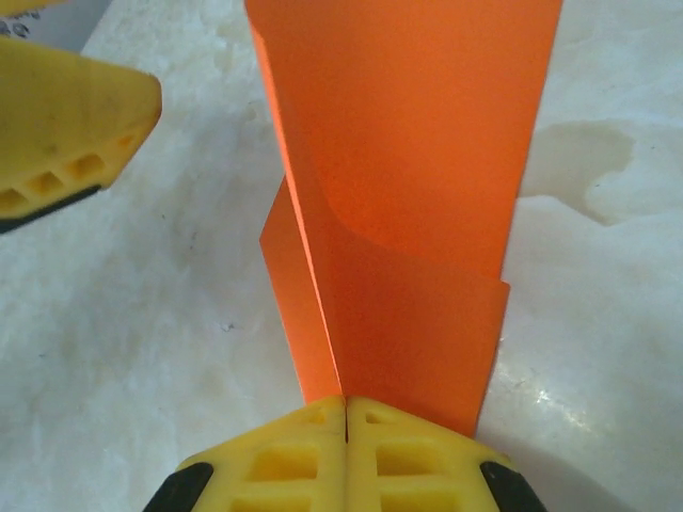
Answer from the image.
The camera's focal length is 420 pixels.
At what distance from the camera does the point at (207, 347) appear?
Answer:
about 17.1 cm
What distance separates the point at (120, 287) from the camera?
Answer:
about 22.7 cm
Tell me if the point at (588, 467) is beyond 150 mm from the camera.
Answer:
nope
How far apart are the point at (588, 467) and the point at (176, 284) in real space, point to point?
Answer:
about 17.4 cm
